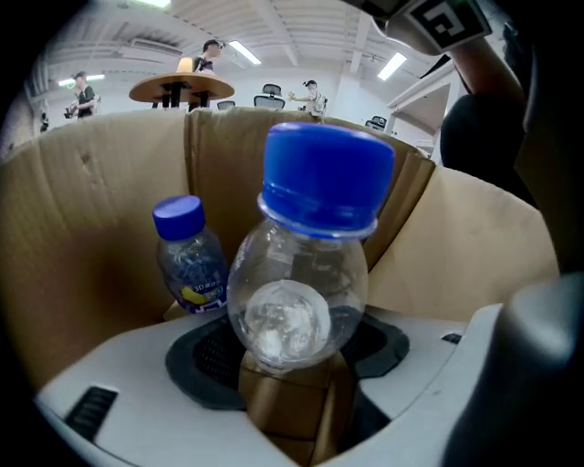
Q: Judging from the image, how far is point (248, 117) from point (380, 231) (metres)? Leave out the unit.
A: 0.198
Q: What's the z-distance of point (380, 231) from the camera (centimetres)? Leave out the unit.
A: 15.0
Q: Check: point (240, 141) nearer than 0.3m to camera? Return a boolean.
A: true
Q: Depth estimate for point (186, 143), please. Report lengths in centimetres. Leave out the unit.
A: 13.8
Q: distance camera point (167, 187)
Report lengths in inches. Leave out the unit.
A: 5.4
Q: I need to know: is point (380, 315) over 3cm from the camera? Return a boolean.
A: true
